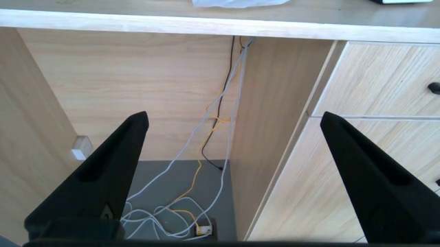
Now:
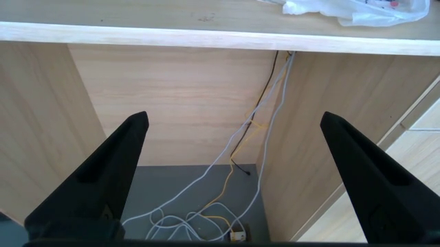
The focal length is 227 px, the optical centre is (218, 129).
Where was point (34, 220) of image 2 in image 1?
on the gripper
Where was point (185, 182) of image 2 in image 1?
[157, 177]
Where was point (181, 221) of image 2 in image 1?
[148, 215]
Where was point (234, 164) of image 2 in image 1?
[205, 159]
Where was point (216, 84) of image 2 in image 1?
[176, 78]
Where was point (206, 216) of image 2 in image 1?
[174, 210]
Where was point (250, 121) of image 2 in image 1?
[216, 116]
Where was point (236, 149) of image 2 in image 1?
[206, 144]
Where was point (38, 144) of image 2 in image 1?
out of view
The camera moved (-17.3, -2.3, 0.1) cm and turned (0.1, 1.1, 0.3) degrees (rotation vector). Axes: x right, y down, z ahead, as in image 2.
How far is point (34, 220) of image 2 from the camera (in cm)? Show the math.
Same point in image 1: it moves with the camera, so can't triangulate
Estimated depth ≈ 6.6 cm
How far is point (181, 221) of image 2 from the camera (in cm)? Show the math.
Same point in image 1: (148, 215)
Lens distortion: small
Corrected for the turn = (148, 215) rotated by (-0.1, -1.1, -0.3) degrees = (144, 216)
Disparity in x = 144 - 181 = -37 px
Pixels from centre = 144 - 218 = -74 px
Depth = (focal length * move right - pixels from centre * move ahead) / disparity = (227 * (-17.3) - (-74) * 0.1) / (-37) = (-3927.1 - (-7.4)) / (-37) = -3919.7 / (-37) = 105.9 cm
